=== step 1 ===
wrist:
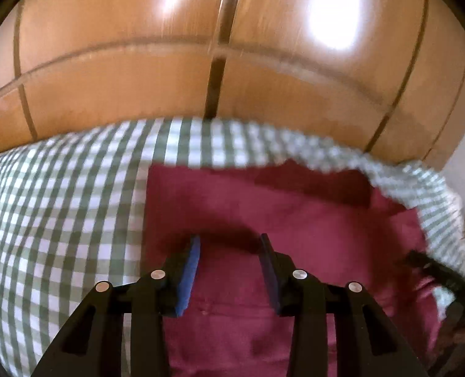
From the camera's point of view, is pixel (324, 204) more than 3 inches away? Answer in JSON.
{"answer": true}

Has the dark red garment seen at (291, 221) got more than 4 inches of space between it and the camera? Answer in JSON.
{"answer": true}

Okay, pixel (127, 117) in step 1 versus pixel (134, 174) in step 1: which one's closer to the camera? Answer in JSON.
{"answer": "pixel (134, 174) in step 1"}

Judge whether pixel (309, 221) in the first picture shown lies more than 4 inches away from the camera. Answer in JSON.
{"answer": true}

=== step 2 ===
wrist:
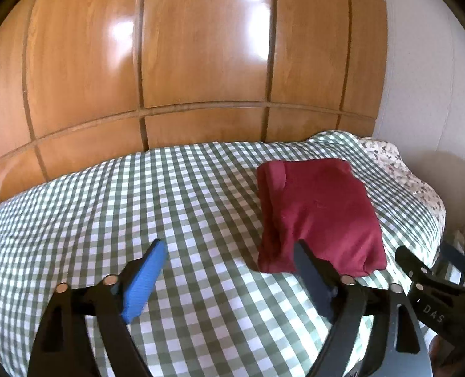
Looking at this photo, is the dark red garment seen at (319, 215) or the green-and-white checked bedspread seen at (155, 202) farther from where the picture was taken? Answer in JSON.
{"answer": "green-and-white checked bedspread"}

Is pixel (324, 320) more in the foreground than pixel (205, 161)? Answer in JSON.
{"answer": true}

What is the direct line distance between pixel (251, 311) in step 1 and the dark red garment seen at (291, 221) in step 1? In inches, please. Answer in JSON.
{"answer_in": 3.2}

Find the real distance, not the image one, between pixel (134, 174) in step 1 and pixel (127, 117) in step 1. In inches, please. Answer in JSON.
{"answer_in": 5.0}

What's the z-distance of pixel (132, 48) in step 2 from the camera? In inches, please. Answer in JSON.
{"answer_in": 13.3}

